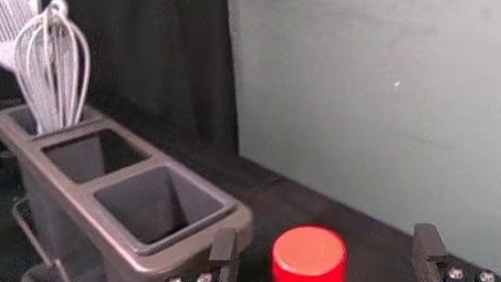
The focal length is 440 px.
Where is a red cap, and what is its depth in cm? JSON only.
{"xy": [308, 271], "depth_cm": 16.0}
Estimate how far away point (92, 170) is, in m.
0.269
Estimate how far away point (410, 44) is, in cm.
71.2
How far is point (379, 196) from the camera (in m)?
0.840
